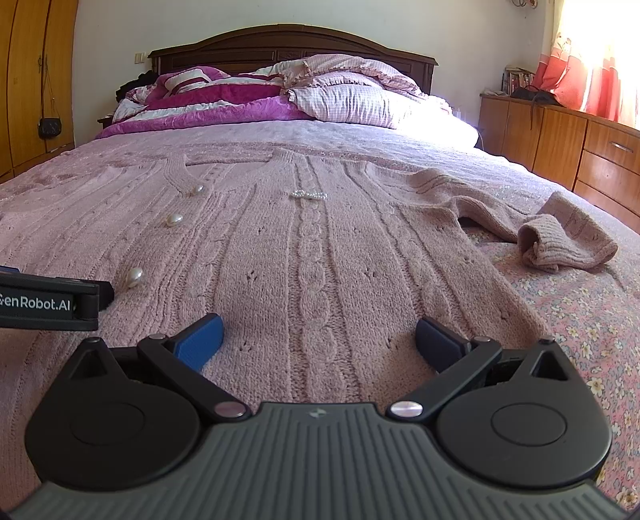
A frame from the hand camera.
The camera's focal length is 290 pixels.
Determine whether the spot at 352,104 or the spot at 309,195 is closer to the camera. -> The spot at 309,195
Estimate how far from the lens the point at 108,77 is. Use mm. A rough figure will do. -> Approximately 1681mm
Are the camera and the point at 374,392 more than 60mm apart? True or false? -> True
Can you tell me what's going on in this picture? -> A pink knitted garment is spread out on a bed in a bedroom with wooden furniture, with a two-fingered gripper in the foreground.
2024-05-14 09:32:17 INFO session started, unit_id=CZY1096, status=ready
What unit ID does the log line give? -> CZY1096
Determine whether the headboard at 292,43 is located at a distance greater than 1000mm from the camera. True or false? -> True
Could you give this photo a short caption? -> A gripper faces a knitted garment laid out on a bed.
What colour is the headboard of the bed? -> The headboard is dark brown.
